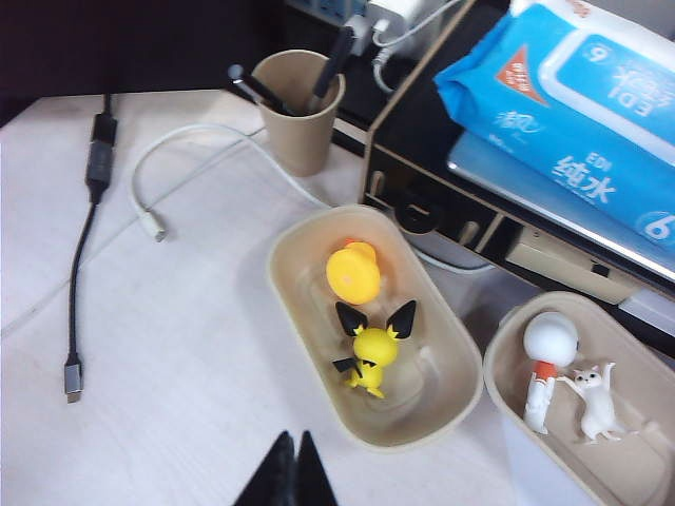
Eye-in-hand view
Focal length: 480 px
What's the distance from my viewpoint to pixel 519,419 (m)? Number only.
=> 0.327
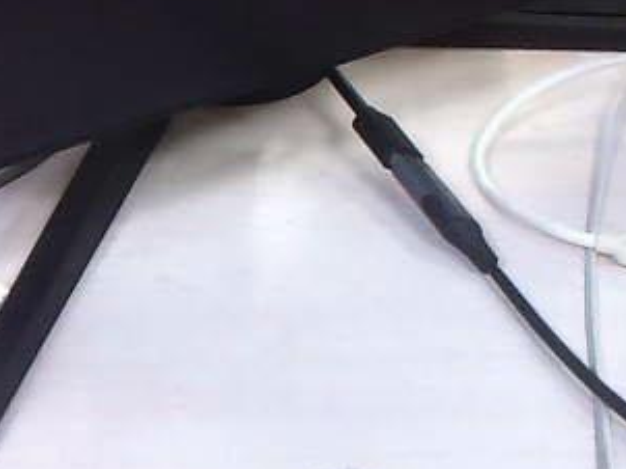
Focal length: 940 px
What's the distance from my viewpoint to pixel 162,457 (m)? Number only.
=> 0.285
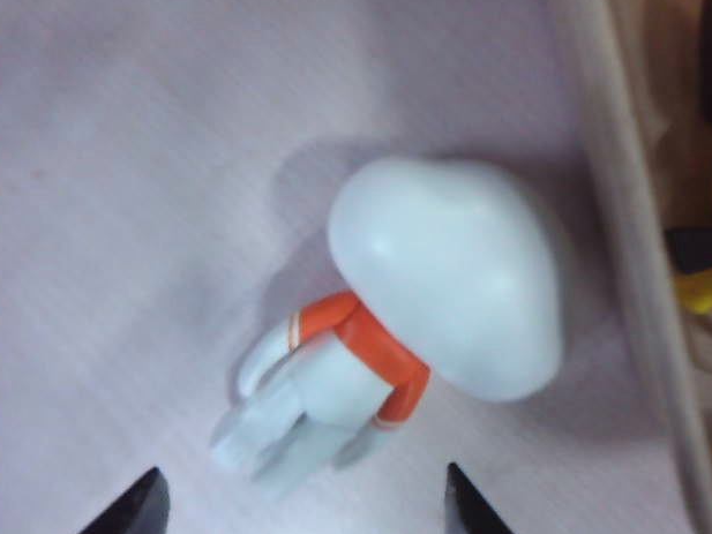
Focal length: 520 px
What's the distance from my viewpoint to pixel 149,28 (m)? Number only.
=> 0.120
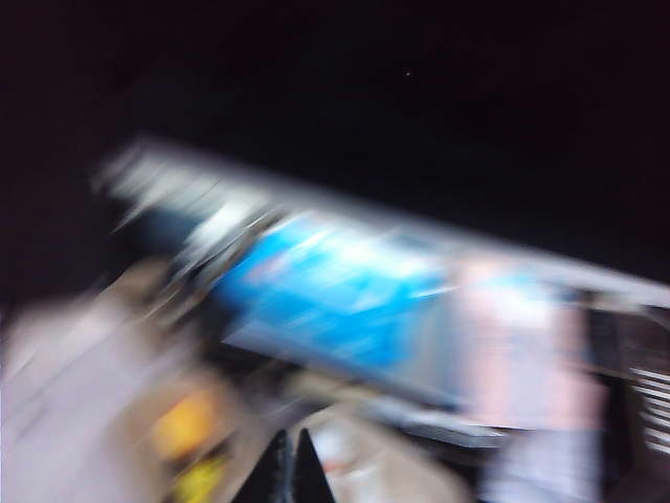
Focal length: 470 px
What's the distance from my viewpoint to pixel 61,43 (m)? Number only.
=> 0.415
